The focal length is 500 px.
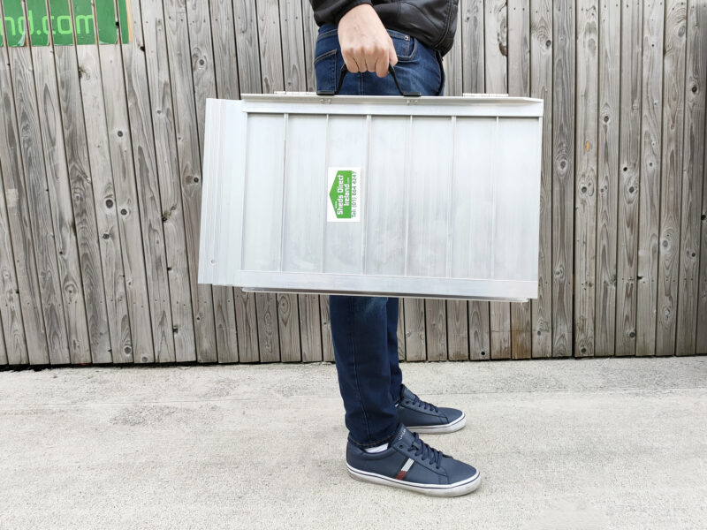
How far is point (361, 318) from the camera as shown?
52.1 inches

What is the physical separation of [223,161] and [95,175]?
4.66ft

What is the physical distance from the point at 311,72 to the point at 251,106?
1.13m

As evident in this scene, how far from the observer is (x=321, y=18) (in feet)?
4.07

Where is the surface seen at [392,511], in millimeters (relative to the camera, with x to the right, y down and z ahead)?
(101, 634, 1296)

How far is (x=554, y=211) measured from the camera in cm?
233

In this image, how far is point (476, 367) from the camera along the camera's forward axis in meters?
2.36

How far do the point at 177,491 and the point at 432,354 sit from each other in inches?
53.6

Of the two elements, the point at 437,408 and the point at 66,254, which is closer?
the point at 437,408

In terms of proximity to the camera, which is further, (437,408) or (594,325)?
(594,325)

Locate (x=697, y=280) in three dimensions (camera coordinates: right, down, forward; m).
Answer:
(1.62, 0.07, 2.38)

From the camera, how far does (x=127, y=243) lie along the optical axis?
236 centimetres

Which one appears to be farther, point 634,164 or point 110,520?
point 634,164

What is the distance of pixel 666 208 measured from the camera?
7.61ft

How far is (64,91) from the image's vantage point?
2.26m

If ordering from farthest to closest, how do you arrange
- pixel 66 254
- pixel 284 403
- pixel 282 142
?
pixel 66 254
pixel 284 403
pixel 282 142

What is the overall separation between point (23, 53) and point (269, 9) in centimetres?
111

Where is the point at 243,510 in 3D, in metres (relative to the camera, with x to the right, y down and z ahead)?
(-0.29, 0.64, 1.31)

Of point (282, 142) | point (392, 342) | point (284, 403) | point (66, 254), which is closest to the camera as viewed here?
point (282, 142)

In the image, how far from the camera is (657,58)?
224 centimetres

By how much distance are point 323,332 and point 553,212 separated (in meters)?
1.21

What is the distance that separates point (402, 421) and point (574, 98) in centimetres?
161

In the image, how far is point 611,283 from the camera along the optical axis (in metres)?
2.38
